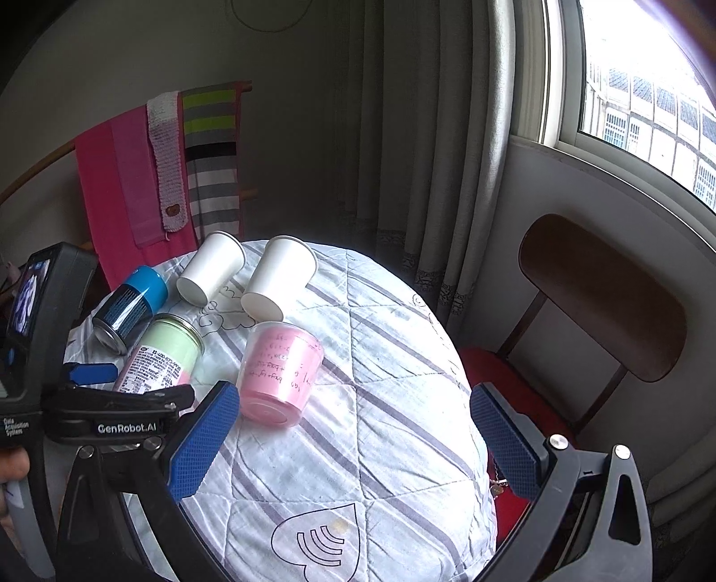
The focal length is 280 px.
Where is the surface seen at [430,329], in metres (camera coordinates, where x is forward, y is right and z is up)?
(0.296, 0.087, -0.025)

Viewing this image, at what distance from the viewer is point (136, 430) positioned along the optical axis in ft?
0.321

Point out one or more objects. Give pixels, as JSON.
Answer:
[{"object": "wooden chair", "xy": [600, 305]}]

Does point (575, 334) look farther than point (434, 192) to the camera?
No

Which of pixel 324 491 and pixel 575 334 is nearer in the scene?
pixel 324 491

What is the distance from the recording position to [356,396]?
22.8 cm

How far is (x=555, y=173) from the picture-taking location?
17.34 inches

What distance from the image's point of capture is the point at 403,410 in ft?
0.714

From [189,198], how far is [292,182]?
0.554m

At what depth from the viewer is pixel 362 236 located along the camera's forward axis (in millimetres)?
1166

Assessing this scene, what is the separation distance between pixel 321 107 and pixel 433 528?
4.852 feet

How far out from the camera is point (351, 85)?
825 millimetres

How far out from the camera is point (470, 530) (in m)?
0.139

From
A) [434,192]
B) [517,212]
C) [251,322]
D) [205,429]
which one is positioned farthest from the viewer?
[434,192]

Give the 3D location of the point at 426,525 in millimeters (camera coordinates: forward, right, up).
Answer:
(142, 52, -152)

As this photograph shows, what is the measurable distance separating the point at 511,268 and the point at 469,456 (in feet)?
1.950

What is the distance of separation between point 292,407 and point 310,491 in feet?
0.210

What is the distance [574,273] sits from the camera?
408mm
